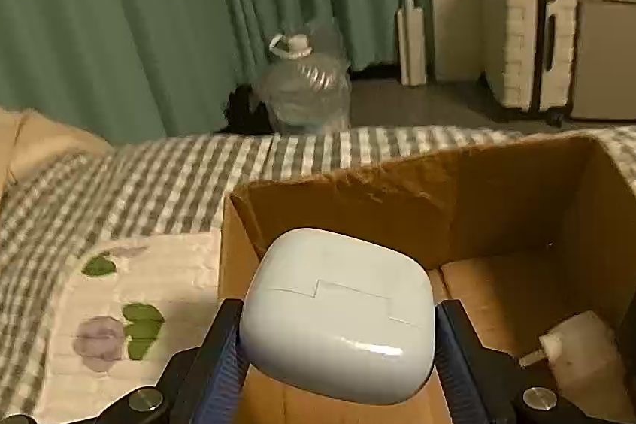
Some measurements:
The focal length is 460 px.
Question: Would the white charger be too wide for fingers opened to 0.09 meters?
1) Yes
2) No
Answer: 2

Question: The cardboard box at (531, 231) is fixed in place. Closer to the camera or farther from it: which way does the white charger have to go to reach it?
1) farther
2) closer
Answer: 1

Question: Relative position in the image: is the white charger right or left of the cardboard box at (531, 231)?
1) right
2) left
Answer: 2

